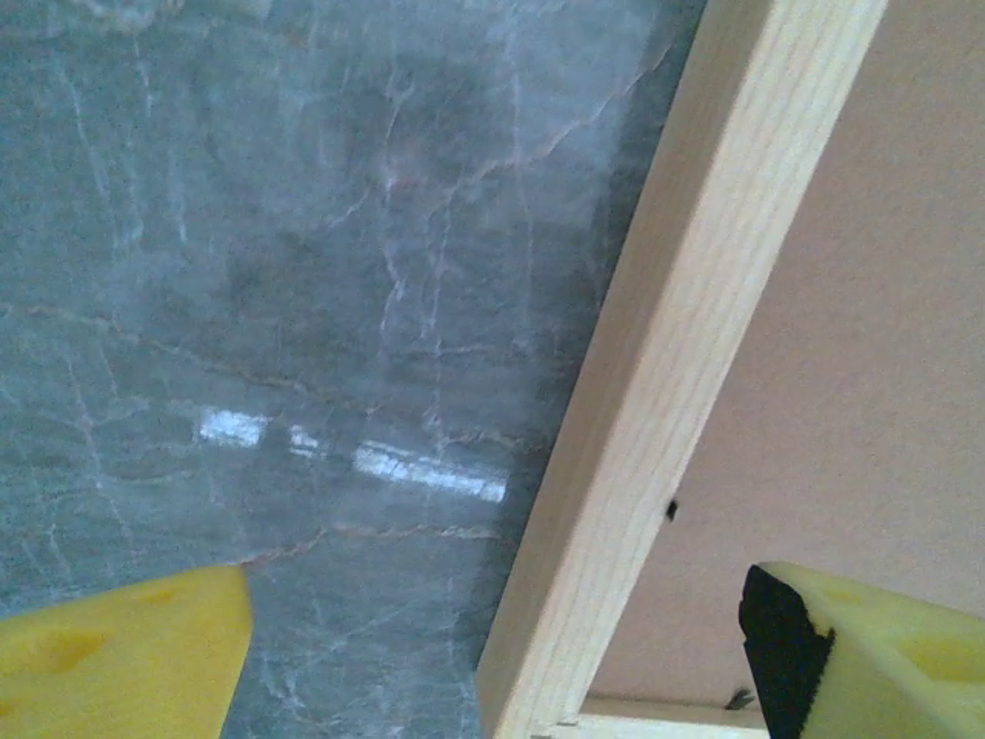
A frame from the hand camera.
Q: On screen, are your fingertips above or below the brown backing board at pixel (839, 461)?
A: The fingertips appear below the brown backing board at pixel (839, 461) in the photo.
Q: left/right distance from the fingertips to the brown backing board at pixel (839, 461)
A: Close to 9.0 cm to the right.
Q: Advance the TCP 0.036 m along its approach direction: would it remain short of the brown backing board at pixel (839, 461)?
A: yes
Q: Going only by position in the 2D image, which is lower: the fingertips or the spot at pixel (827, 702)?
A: The spot at pixel (827, 702) is lower in the 2D image.
